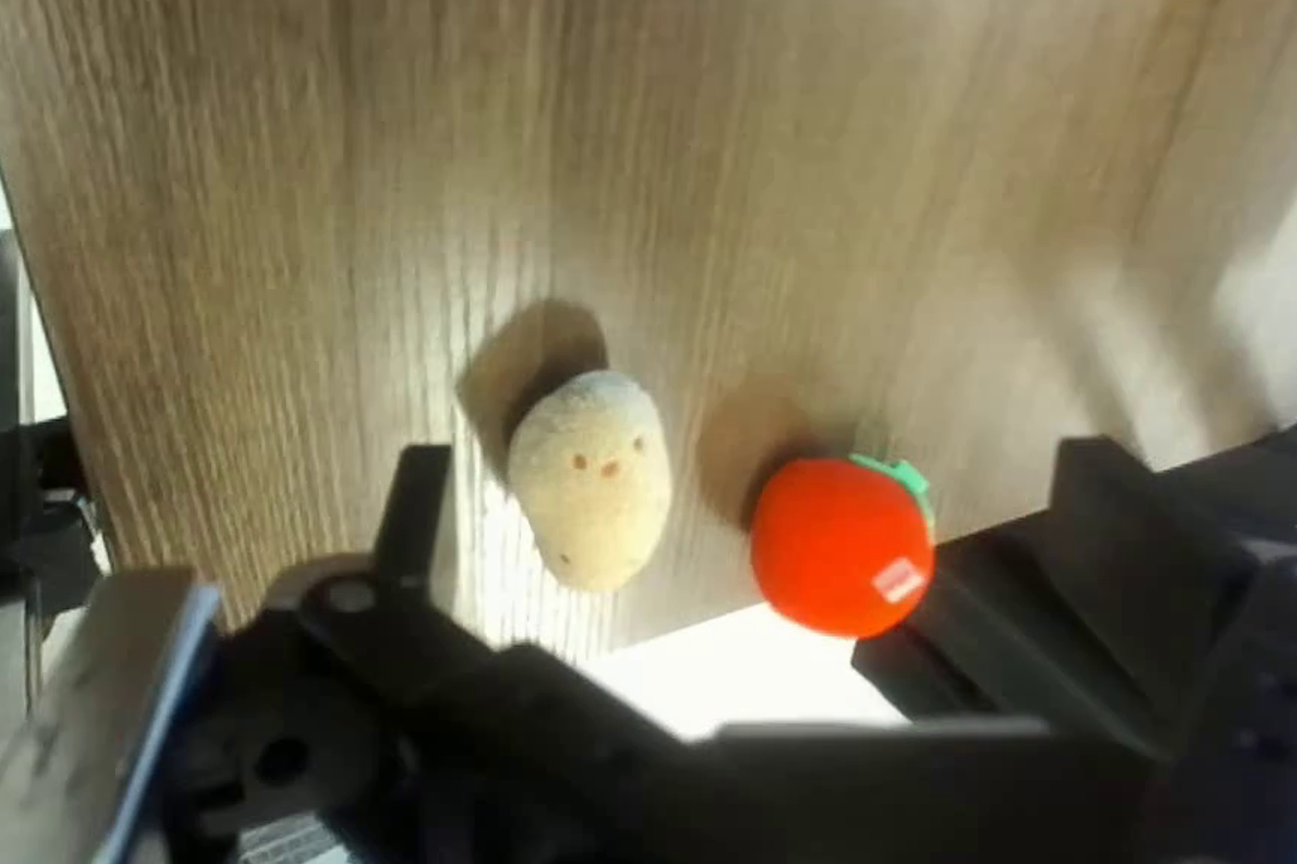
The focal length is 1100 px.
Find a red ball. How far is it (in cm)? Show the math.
Location: (840, 530)
Endpoints: (753, 519), (931, 578)
Size in the image = √((931 - 753)² + (578 - 519)²) = 188 px
True size ≈ 5.3 cm
Distance from the camera = focal length · true size / size in the image = 1100 · 5.3 / 188 = 31.0 cm
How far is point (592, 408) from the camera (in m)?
0.268
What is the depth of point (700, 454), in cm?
31.8
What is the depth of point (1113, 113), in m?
0.309
